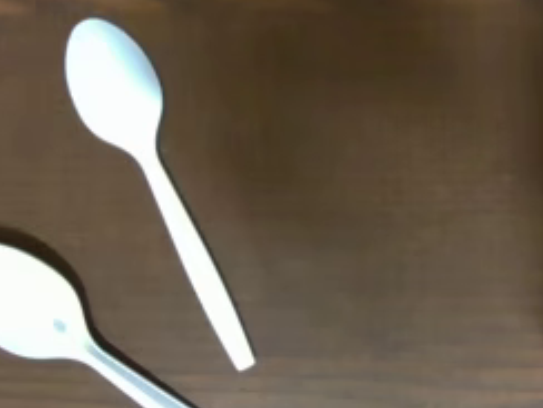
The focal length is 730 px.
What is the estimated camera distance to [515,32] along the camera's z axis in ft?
1.055

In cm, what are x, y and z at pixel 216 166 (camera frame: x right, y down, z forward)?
(-2.2, -1.6, 32.4)

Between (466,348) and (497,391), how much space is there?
0.074ft

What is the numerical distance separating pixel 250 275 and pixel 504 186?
11.8 centimetres

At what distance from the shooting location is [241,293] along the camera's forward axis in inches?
12.41

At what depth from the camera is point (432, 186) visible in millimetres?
315

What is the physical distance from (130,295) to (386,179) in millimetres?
121

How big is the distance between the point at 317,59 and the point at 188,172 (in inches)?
3.00

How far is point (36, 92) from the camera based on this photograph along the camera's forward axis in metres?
0.335

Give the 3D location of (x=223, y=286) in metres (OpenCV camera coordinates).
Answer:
(-0.019, 0.036, 0.316)

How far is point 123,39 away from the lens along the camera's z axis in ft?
1.096

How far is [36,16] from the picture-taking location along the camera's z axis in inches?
13.37

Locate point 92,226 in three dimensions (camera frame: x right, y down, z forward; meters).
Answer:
(-0.075, 0.010, 0.324)

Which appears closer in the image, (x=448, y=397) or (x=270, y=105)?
(x=448, y=397)

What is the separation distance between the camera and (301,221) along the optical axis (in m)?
0.317

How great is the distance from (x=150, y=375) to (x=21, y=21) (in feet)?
0.542

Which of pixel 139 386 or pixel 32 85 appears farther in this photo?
pixel 32 85

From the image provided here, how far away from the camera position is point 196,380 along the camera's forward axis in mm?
312

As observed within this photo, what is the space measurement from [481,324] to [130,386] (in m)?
0.152

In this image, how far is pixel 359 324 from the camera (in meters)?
0.309

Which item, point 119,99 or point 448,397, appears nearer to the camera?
point 448,397
